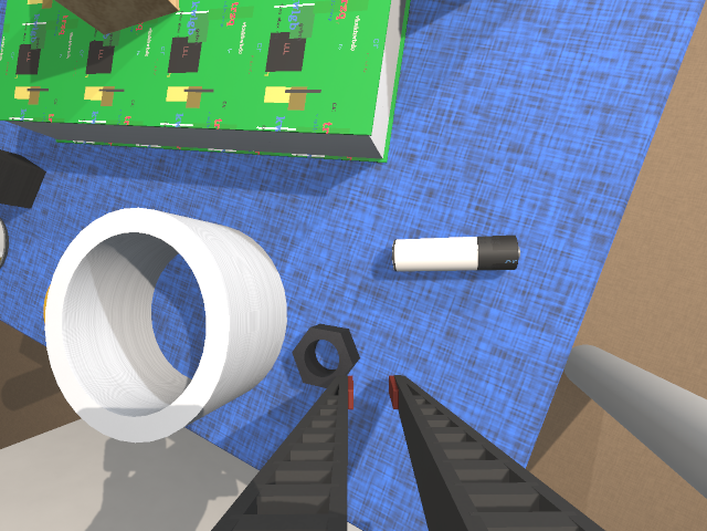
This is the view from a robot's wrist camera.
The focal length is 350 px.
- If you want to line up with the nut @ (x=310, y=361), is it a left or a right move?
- Left
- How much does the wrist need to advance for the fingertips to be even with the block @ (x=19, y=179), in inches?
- 2.9 inches
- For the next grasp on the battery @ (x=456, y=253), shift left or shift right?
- Right
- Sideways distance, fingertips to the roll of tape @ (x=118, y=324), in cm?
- Left by 12.9 centimetres
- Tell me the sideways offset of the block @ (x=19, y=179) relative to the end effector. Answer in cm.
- Left by 21.5 centimetres
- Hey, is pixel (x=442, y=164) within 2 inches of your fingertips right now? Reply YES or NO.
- NO
